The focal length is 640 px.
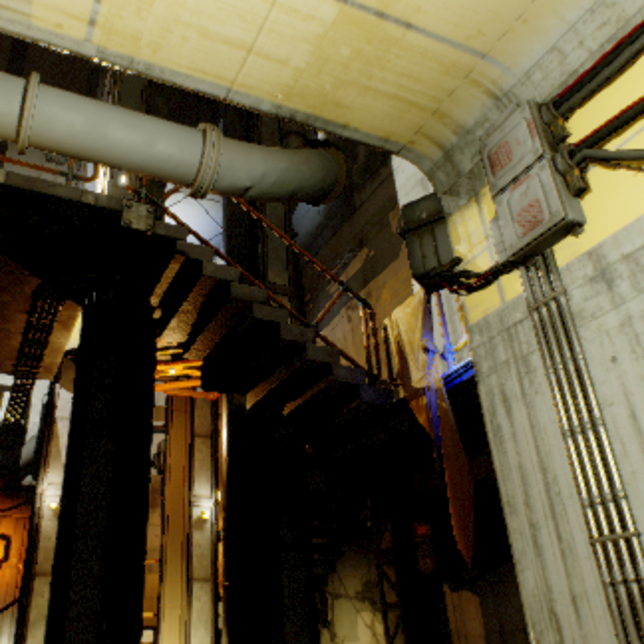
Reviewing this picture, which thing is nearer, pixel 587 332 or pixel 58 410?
pixel 587 332

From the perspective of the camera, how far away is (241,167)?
214 inches

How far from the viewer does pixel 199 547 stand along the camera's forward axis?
508 inches

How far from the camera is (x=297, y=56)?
504 centimetres

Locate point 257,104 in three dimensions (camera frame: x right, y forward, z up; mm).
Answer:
(-583, 5419, 1864)

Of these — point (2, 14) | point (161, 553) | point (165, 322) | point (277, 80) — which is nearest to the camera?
point (2, 14)

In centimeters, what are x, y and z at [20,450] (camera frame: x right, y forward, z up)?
(-696, 1382, -295)

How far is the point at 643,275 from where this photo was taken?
4.21 meters

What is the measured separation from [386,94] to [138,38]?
6.88 feet

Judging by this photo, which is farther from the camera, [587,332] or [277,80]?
[277,80]

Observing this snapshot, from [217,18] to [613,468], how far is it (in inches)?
160

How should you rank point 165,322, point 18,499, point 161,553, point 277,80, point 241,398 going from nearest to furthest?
point 277,80 < point 165,322 < point 241,398 < point 161,553 < point 18,499

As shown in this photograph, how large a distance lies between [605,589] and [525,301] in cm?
200

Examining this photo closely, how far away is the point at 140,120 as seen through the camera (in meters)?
5.03

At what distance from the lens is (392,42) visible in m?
5.04

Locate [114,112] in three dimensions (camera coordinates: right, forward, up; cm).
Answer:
(-169, 494, 169)

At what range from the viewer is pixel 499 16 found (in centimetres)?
496

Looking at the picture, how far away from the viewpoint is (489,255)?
213 inches

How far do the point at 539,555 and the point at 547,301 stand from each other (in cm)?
174

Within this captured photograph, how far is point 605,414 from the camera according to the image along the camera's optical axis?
426cm

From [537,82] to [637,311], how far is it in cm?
210

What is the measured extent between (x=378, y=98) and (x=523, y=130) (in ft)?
4.02

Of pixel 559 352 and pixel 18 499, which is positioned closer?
pixel 559 352
